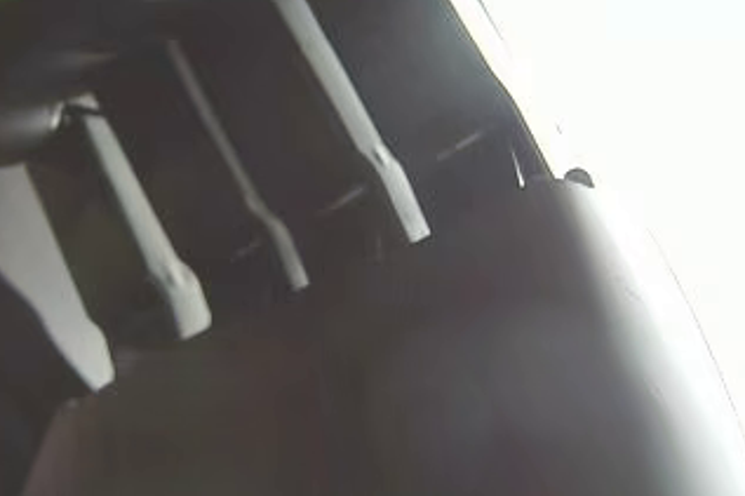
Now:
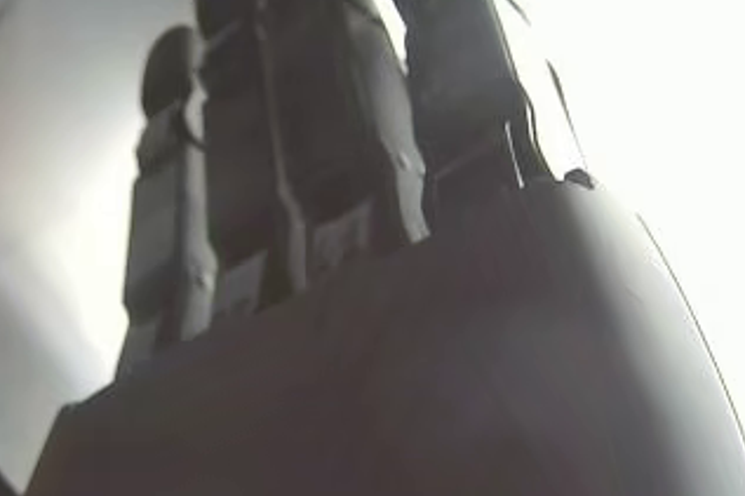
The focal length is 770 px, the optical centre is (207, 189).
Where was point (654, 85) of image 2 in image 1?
out of view
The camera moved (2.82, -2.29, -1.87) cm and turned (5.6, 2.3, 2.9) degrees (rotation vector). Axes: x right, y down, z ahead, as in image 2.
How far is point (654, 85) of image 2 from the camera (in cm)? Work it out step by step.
Same point in image 1: out of view, so can't triangulate
Depth ≈ 32.6 cm
